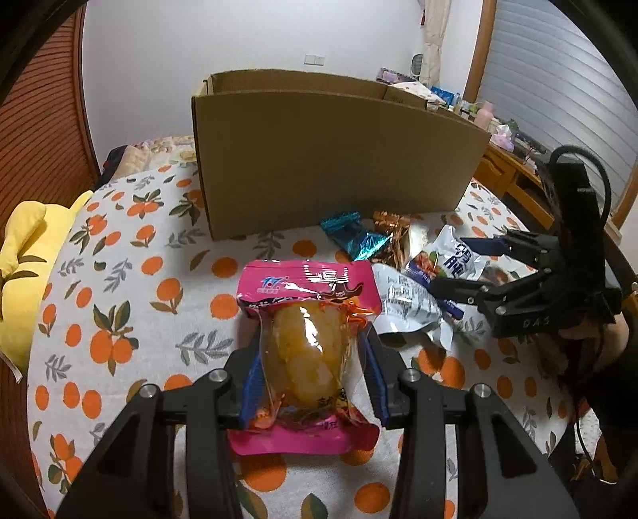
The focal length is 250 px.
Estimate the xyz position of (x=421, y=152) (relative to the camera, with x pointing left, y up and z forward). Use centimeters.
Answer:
(-9.6, 10.4, 19.6)

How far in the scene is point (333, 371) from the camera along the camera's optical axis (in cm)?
9.4

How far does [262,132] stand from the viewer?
140 mm

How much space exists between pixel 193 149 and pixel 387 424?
121.5 centimetres

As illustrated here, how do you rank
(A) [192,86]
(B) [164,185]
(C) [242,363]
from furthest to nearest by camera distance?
(A) [192,86], (B) [164,185], (C) [242,363]

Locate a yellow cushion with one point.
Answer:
[20, 256]

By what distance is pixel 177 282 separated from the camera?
16.3cm

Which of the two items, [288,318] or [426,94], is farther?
[426,94]

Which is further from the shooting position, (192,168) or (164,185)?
(192,168)

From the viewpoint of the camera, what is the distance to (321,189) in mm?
195

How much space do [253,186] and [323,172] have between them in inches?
2.15

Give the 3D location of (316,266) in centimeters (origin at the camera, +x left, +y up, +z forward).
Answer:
(0.0, -0.1, 13.9)

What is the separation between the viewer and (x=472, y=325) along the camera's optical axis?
0.172 meters

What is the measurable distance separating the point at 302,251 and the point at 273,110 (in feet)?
0.369

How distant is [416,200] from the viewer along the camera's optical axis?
0.249 m

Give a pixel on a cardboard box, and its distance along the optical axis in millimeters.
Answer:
(331,160), 176 millimeters

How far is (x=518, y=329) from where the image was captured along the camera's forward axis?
108 millimetres

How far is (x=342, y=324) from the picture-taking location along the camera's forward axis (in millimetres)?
110

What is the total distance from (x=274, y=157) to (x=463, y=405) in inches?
6.89
